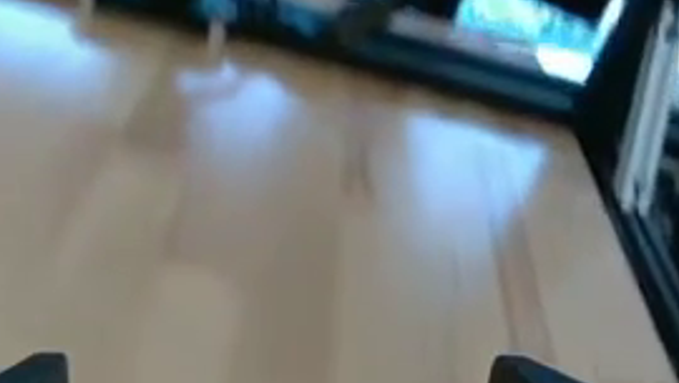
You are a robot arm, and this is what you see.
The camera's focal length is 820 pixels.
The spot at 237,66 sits 62.4 cm from the camera.
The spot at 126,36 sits 61.2 cm from the camera.
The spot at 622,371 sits 44.5 cm from the camera.
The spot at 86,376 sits 32.3 cm from the camera.
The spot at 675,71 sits 64.0 cm from the camera.
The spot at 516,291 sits 47.9 cm from the camera.
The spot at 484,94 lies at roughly 69.0 cm from the camera.
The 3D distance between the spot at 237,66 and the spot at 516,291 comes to 27.4 cm.
